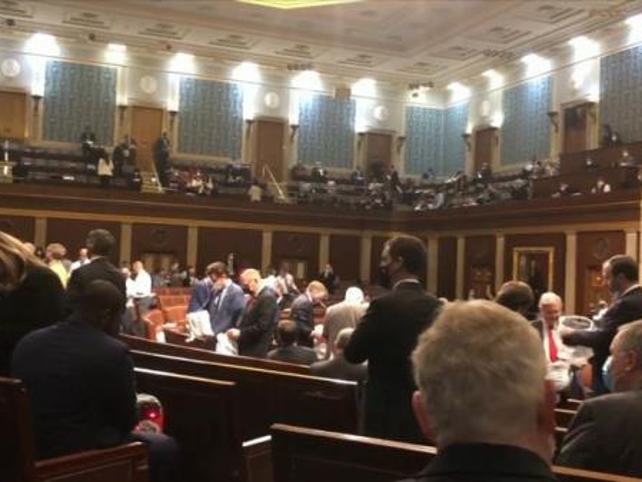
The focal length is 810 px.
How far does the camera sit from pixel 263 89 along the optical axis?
2577 cm

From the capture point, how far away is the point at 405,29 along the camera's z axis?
22.5 meters

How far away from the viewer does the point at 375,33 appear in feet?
75.5

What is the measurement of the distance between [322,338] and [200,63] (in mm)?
18719

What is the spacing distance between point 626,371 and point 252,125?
76.6ft

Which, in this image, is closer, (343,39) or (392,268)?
(392,268)

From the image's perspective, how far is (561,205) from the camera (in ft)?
58.2

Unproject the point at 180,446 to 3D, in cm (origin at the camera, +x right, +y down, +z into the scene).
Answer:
(-65, 95, 373)

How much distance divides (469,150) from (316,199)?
6347mm

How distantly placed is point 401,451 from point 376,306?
135cm

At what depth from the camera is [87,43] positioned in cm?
2334

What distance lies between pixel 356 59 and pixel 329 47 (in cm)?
141

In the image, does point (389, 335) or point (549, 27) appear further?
point (549, 27)

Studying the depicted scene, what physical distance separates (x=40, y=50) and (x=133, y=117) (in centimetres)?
318

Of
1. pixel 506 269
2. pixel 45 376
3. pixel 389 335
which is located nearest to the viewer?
pixel 45 376

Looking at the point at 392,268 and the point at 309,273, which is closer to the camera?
the point at 392,268

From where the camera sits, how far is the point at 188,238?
20498 mm

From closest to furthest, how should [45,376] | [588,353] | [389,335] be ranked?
[45,376]
[389,335]
[588,353]

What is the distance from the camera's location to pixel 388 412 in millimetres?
3558

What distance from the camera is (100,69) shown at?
77.7 ft

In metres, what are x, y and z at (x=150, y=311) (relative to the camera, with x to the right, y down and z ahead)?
(-2.35, 0.97, 11.13)

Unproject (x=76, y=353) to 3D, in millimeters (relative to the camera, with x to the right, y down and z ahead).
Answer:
(-911, 421, 3000)

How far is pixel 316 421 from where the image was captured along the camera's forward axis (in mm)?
4141
